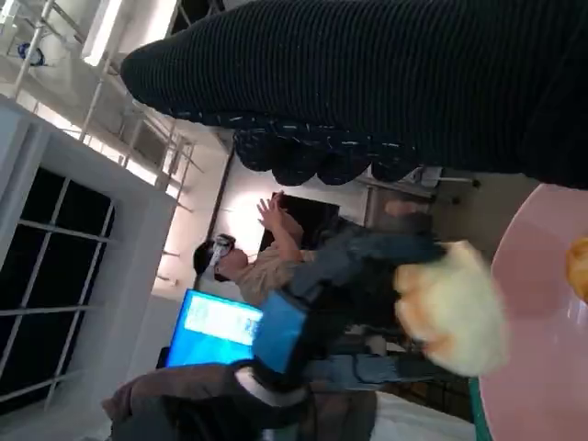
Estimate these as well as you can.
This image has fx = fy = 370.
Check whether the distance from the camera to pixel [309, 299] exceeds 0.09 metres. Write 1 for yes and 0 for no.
1
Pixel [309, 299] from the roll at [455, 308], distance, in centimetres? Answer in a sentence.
The distance from pixel [309, 299] to the roll at [455, 308] is 7.4 centimetres.
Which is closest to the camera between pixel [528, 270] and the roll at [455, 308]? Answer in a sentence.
In the depth comparison of pixel [528, 270] and the roll at [455, 308], the closer one is the roll at [455, 308].
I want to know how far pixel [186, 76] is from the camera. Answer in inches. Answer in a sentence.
From where the picture was taken, pixel [186, 76] is about 3.3 inches away.
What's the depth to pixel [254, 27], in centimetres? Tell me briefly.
The distance between the lens and pixel [254, 27] is 8.3 centimetres.
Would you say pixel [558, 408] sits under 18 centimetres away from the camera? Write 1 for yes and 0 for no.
0
